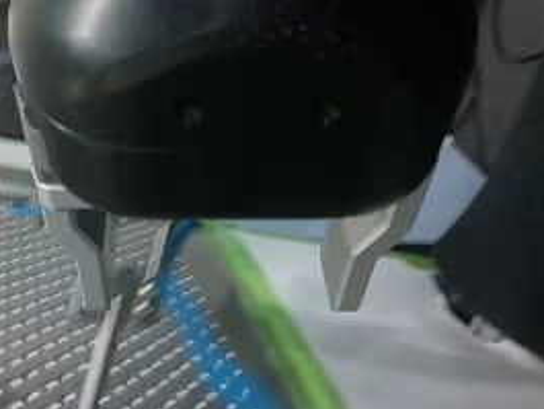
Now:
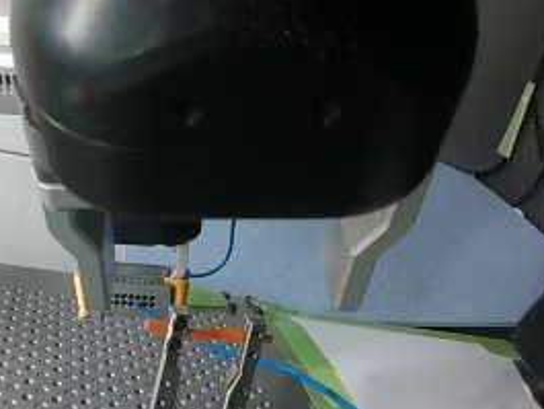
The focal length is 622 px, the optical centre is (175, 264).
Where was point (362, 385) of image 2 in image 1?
[290, 287]
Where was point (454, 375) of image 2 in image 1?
[375, 282]
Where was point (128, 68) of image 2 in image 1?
on the gripper
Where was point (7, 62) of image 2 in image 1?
out of view
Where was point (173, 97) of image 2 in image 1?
on the gripper
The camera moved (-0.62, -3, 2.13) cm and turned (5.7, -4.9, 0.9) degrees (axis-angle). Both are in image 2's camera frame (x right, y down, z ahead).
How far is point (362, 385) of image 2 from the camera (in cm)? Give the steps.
Match in image 1: (290, 287)
Lens distortion: small
Without the rotation = (290, 287) rotated by (-5.7, 4.9, -0.9) degrees = (348, 348)
Shift in y = 348 − 385 = -37 px
Pixels from centre = 348 − 264 = 84 px
Depth = (focal length × move down − pixels from centre × move ahead) ÷ shift = (622 × (-3) − 84 × 2.13) ÷ (-37) = (-1866 − 178.92) ÷ (-37) = -2044.92 ÷ (-37) = 55.3 cm
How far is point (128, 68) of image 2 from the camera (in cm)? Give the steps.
Match in image 1: it moves with the camera, so can't triangulate
Depth ≈ 7.2 cm
